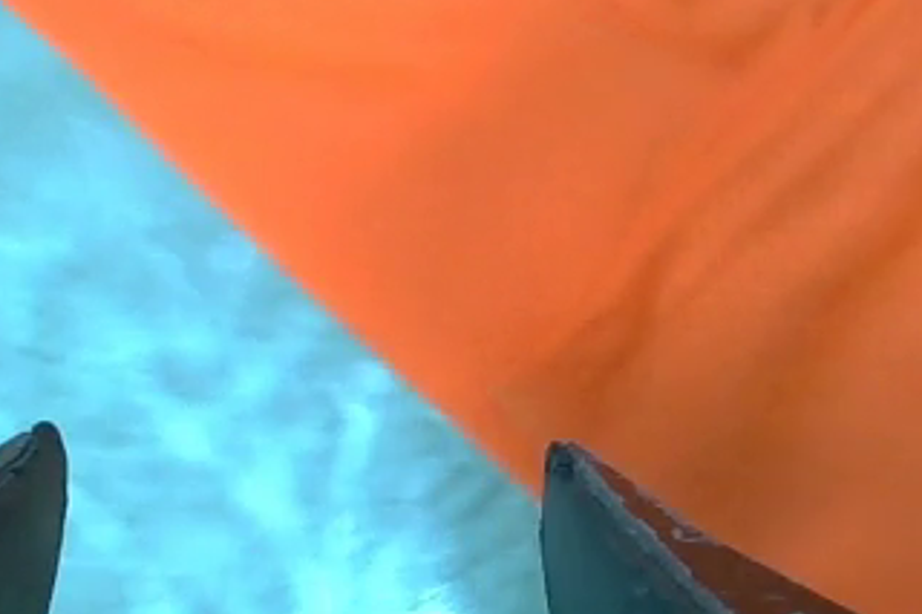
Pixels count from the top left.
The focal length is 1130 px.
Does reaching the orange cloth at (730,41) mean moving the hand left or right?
It's right for the orange cloth.
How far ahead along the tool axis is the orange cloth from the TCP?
Approx. 5.1 in.
